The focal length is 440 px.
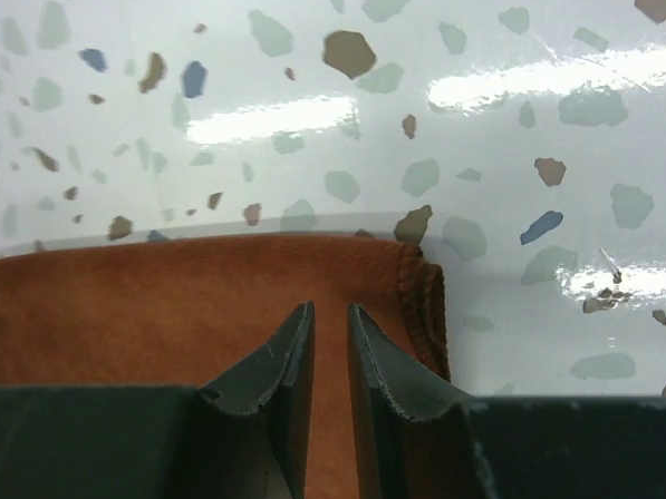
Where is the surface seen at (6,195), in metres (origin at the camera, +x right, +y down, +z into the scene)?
(-0.190, -0.031, 0.253)

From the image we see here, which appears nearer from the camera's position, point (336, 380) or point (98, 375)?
point (336, 380)

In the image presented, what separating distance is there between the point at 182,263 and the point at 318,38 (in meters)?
0.11

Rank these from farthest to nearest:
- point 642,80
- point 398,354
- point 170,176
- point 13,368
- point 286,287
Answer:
point 13,368 → point 170,176 → point 286,287 → point 642,80 → point 398,354

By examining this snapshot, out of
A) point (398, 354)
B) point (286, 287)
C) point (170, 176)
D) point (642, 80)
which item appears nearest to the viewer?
point (398, 354)

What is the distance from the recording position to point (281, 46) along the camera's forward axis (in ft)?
0.57

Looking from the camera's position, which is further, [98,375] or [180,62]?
[98,375]

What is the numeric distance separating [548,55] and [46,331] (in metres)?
0.28

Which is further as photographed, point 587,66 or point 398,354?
point 587,66

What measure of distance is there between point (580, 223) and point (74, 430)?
0.16 meters

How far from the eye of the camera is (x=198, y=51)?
0.614 ft

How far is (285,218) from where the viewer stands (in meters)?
0.19

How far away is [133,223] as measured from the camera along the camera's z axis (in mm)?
224

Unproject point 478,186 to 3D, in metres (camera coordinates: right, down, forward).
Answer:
(0.053, -0.023, 0.160)

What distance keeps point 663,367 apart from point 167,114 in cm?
22.3

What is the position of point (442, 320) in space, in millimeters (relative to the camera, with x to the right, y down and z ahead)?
(42, 27, 168)

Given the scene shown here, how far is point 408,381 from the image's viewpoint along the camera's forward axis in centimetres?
8.1

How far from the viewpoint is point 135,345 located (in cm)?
22.9

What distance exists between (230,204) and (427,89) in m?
0.10

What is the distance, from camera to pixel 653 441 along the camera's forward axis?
0.03 m

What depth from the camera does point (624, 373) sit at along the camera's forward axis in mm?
158

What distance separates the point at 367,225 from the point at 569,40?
0.09 m

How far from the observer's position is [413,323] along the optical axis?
0.532 feet
